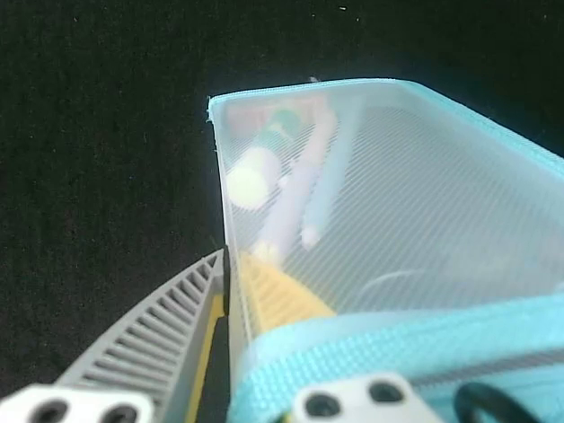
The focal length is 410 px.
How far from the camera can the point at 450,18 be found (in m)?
0.24

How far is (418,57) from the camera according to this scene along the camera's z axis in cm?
24.4

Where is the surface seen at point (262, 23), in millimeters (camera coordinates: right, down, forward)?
(-11, -109, 235)

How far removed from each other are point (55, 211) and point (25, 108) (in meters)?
0.06

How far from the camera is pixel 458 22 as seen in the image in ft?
0.80

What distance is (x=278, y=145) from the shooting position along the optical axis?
236mm

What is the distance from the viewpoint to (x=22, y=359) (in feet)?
0.85

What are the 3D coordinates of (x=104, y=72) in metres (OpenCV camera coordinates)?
(-0.102, -0.080, 0.232)

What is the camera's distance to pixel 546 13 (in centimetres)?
24.5

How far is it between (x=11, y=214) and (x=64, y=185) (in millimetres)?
37

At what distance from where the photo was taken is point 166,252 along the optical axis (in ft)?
0.83

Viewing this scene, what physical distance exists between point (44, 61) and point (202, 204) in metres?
0.12

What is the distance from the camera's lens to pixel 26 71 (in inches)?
9.03

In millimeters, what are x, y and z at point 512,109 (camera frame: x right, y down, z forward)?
(140, -62, 253)

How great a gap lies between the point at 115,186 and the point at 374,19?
0.18 m

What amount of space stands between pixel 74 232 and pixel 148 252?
0.05 metres

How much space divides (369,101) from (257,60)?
0.233 feet

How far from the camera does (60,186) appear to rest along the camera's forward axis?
0.24m
